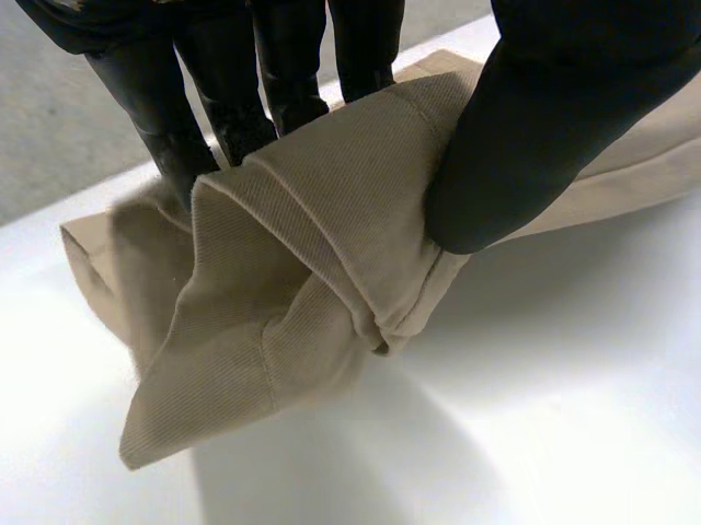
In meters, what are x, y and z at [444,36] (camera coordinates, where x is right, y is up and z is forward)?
(0.165, 0.411, 0.763)

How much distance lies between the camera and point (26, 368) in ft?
1.111

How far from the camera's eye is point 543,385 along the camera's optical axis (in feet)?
0.870

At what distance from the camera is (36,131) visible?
0.525 m

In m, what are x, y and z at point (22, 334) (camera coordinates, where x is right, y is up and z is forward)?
(-0.282, -0.058, 0.365)

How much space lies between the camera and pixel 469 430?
25.4 cm

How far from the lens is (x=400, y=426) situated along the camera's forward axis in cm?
26.2

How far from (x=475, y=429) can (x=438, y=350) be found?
0.188 feet

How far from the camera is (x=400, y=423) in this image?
26.3 centimetres

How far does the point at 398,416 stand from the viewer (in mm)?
266

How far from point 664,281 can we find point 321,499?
0.270m

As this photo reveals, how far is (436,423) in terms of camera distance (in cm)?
25.9

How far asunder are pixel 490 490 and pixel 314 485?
98 mm

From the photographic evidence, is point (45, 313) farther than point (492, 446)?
Yes

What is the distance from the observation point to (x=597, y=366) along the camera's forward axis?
0.267 metres

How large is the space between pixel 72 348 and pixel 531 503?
0.350 meters

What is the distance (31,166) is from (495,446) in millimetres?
612

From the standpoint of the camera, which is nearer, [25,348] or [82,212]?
[25,348]

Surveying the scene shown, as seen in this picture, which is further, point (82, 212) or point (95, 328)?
point (82, 212)

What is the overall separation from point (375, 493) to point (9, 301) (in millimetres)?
383

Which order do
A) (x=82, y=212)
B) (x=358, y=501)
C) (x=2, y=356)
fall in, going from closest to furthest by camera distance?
(x=358, y=501)
(x=2, y=356)
(x=82, y=212)

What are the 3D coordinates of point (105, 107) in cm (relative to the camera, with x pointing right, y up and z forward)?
(-31.9, 20.6, 55.2)

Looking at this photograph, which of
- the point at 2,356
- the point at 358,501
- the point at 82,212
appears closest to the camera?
the point at 358,501
